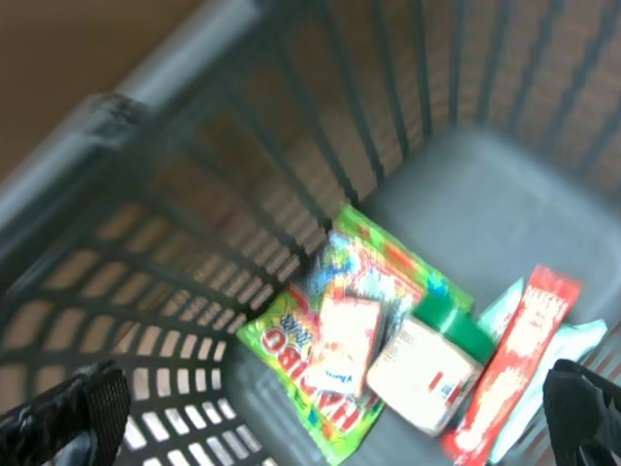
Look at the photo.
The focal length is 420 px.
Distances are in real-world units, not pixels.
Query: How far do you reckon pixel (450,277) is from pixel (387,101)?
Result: Just about 16.9 centimetres.
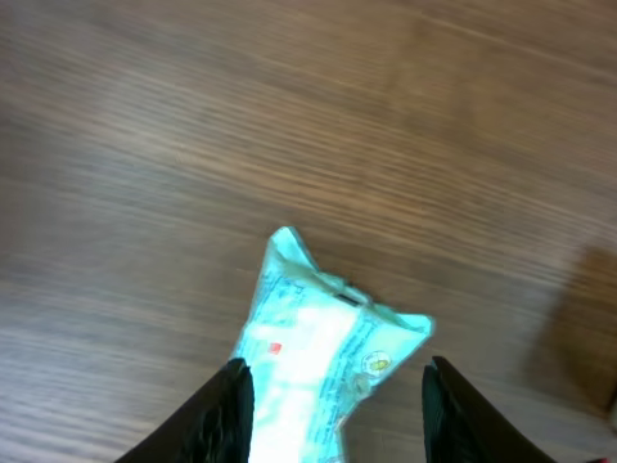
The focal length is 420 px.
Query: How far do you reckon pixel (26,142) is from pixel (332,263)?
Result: Just about 14.5 centimetres.
